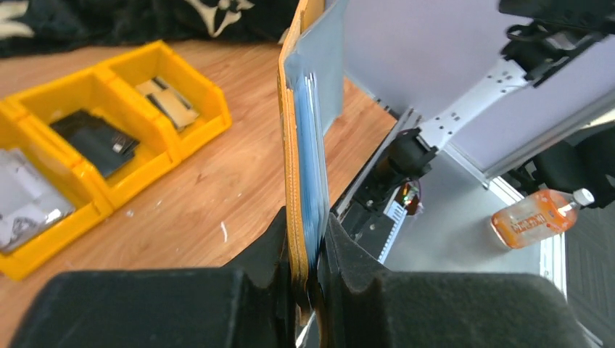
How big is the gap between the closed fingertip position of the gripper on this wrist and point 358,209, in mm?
490

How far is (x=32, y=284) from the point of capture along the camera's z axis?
36.4 centimetres

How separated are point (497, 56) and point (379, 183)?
40.7cm

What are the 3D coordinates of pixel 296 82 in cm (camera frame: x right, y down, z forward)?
(-0.6, -3.2, 10.5)

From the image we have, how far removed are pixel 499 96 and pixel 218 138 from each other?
49.5cm

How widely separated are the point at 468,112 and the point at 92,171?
57.4cm

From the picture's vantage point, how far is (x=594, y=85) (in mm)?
652

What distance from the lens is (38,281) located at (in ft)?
1.203

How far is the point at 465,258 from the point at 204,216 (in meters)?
0.559

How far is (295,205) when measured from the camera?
9.9cm

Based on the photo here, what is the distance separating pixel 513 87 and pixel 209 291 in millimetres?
614

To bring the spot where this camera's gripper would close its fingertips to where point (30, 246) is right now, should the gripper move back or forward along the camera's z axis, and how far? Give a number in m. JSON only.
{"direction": "forward", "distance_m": 0.196}

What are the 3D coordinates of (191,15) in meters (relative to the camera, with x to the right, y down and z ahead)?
(-0.230, -0.306, 0.588)

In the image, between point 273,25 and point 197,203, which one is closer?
point 197,203

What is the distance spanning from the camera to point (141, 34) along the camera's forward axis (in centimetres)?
57.5

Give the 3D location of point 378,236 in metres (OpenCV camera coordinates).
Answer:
(0.129, 0.116, 0.613)

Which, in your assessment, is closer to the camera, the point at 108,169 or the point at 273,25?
the point at 108,169

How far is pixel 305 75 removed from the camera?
0.358ft

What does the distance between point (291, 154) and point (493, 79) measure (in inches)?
21.79

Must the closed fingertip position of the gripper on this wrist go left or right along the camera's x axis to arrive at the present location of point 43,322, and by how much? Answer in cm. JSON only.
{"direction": "left", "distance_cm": 2.6}

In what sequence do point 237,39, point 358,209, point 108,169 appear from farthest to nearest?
1. point 237,39
2. point 358,209
3. point 108,169

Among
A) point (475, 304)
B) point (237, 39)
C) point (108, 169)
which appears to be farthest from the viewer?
point (237, 39)

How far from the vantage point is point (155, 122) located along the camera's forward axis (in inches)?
17.65

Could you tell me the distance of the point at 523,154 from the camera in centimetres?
79.4

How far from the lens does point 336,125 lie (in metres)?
0.730

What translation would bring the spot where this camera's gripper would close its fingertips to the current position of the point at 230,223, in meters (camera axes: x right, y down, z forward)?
(-0.132, 0.056, 0.353)

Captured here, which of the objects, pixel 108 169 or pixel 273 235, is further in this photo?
pixel 108 169
